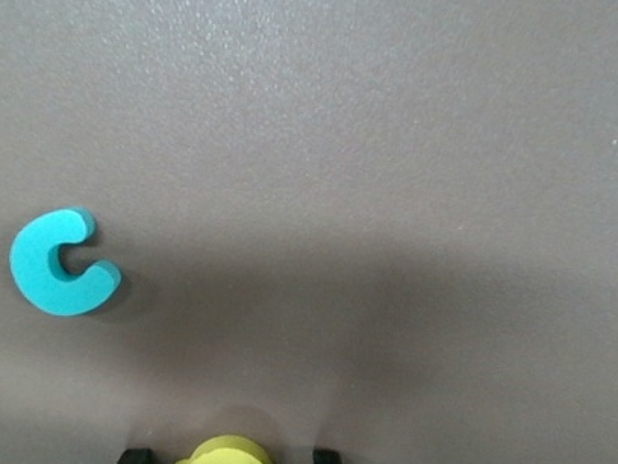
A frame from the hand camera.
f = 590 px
- What distance is point (396, 132) from the camera at? Use metres. Just the number.
= 0.142
- Estimate the distance between the camera and point (6, 276). Use metres. Just the number.
= 0.139
- Now find how far point (271, 59) is from point (600, 244). Use metres. Just the number.
= 0.093
- Point (600, 244) is how far from the camera? Use metres. Just the number.
= 0.151
- Estimate the distance between the camera and point (271, 59). Use metres. Just the number.
= 0.137
- Please report the distance between the lens and point (311, 241). Use metres. Just the number.
= 0.144
- Estimate how far point (396, 132) lies from point (311, 241) in the physical scene. Use metres. Just the number.
= 0.033
